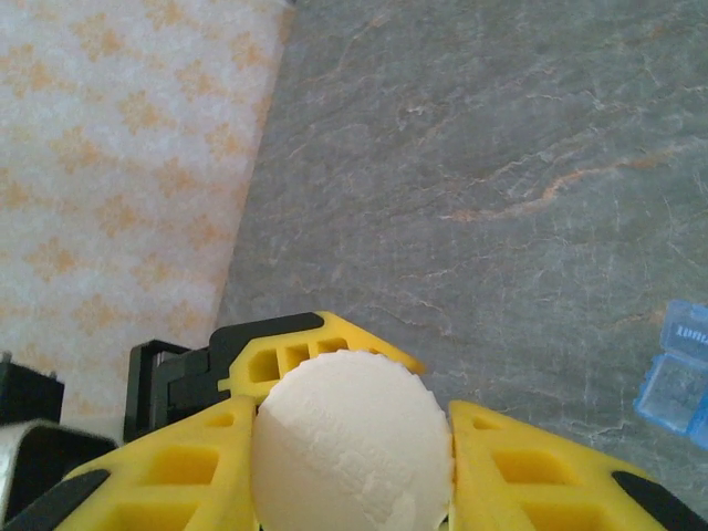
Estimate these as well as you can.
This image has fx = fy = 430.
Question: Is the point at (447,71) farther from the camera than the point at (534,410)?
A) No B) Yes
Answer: B) Yes

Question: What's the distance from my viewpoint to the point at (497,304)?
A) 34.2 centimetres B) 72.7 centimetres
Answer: A) 34.2 centimetres

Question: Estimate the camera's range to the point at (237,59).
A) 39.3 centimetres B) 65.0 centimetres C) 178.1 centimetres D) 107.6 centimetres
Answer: B) 65.0 centimetres

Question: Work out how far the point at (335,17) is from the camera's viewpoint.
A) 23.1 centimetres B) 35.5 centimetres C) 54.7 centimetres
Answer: C) 54.7 centimetres

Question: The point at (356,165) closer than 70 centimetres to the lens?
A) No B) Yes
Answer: B) Yes

